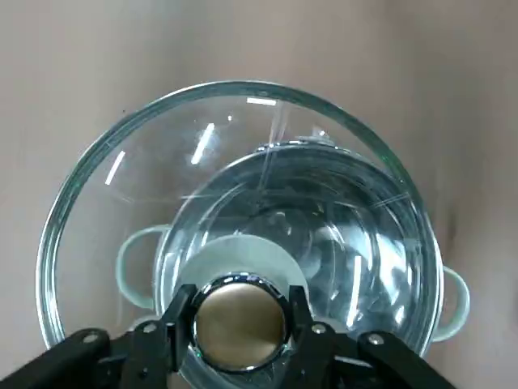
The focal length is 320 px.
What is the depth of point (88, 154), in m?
0.182
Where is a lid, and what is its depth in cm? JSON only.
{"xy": [263, 160], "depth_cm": 22.0}
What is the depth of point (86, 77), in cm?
36.6
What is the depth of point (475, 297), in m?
0.409
